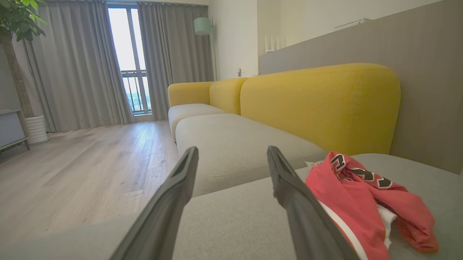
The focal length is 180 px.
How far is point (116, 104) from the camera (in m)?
3.094
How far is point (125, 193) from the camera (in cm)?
107.4
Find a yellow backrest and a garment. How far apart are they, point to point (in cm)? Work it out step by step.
Yellow backrest: at (330, 104), depth ≈ 74.3 cm
Garment: at (348, 188), depth ≈ 27.1 cm
Difference across the image ≈ 32.6 cm
Depth difference = 74.3 − 27.1 = 47.2 cm
Total distance = √(difference across the image² + depth difference²) = √(32.6² + 47.2²) = 57.4 cm
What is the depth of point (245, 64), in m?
2.142
